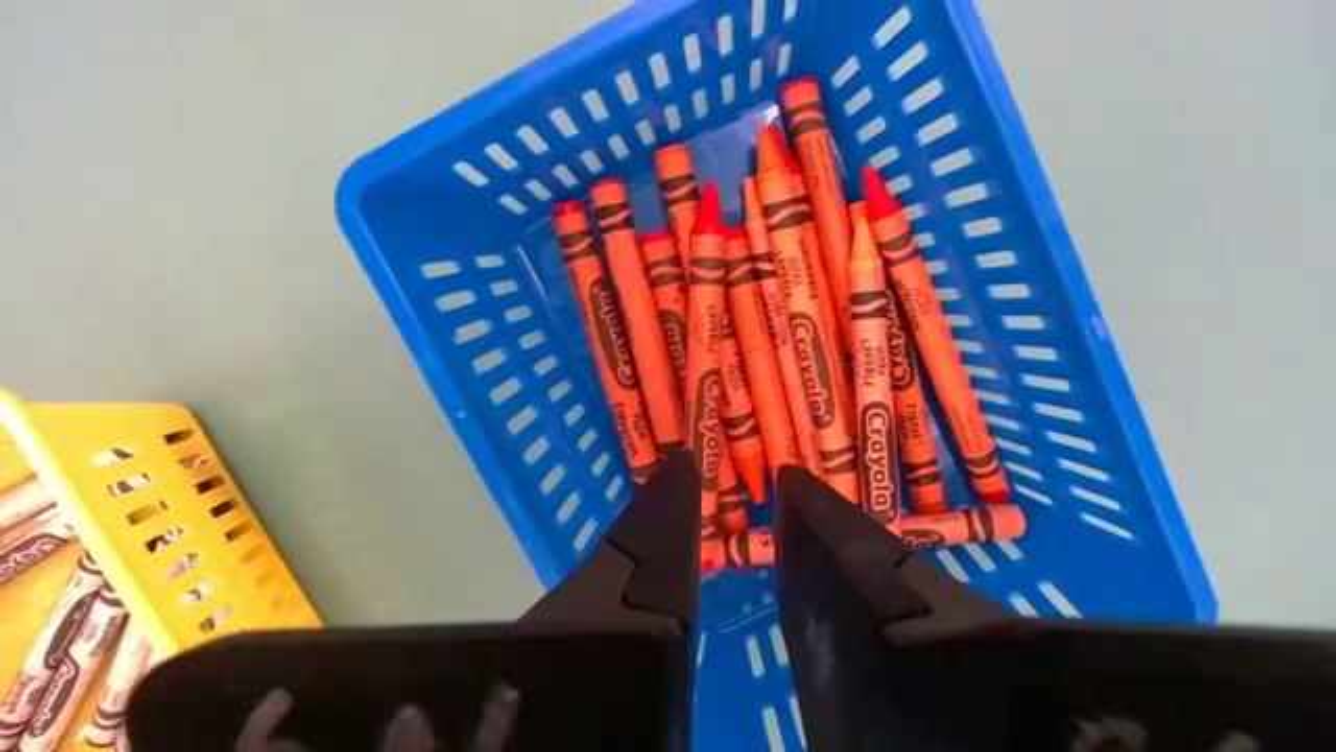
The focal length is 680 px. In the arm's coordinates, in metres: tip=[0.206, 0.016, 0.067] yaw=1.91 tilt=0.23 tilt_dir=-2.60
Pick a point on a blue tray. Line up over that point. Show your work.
Blue tray: pixel (441, 209)
Going straight down, the gripper lands at: (730, 430)
Gap right in the image ≈ -0.060 m
Gap up in the image ≈ 0.050 m
Image right, in the arm's axes = (cos(yaw), sin(yaw)) = (cos(1.91), sin(1.91)) = (-0.333, 0.943)
Image up, in the arm's axes = (-sin(yaw), cos(yaw)) = (-0.943, -0.333)
Move = gap right × image right + gap up × image up = -0.060 × (-0.333, 0.943) + 0.050 × (-0.943, -0.333) = (-0.027, -0.073) m
Goal = tip + move = (0.206, 0.016) + (-0.027, -0.073) = (0.179, -0.057) m
Distance to move = √((-0.027)² + (-0.073)²) = 0.078 m
Lined up already (within 0.02 m)? 0.078 ≥ 0.02, so no
